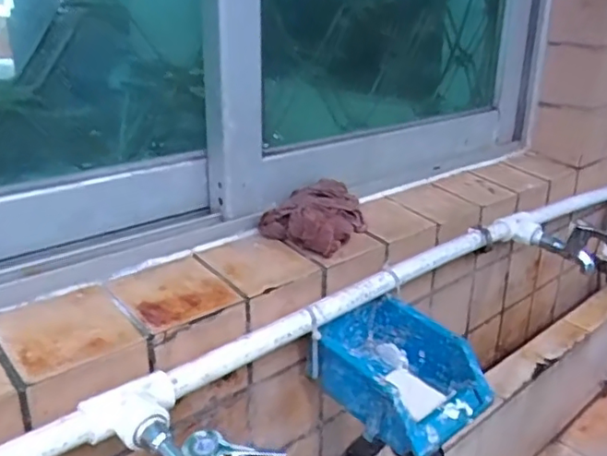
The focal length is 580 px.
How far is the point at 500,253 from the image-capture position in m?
0.895

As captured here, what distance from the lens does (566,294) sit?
1158 mm

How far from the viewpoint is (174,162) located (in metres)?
0.654

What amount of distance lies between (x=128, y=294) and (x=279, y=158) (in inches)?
9.68

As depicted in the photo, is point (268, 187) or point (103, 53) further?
point (268, 187)

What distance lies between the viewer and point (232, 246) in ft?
2.144

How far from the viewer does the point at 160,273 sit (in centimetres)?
59.1

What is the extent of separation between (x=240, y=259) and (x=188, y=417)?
0.167 m

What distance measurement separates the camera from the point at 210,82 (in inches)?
24.61

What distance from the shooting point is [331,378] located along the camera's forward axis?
0.625 meters

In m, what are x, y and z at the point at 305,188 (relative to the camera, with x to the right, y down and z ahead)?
(0.003, -0.048, 0.706)

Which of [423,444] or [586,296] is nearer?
[423,444]

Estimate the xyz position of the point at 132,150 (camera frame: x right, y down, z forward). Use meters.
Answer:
(-0.182, -0.083, 0.623)

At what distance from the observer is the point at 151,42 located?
2.009 feet

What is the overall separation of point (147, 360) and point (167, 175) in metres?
0.219

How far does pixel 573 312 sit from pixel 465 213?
45.2 cm

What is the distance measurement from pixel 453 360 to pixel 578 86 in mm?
628

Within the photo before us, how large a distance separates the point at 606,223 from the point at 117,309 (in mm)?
994

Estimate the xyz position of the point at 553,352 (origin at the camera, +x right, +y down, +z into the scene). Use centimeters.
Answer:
(42.2, 21.0, 98.2)

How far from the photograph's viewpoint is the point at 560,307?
3.842 ft

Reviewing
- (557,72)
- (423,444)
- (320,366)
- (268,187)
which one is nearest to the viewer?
(423,444)

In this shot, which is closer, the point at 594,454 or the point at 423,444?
the point at 423,444

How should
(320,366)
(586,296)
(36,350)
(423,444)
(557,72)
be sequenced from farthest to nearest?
(586,296) > (557,72) > (320,366) > (423,444) > (36,350)
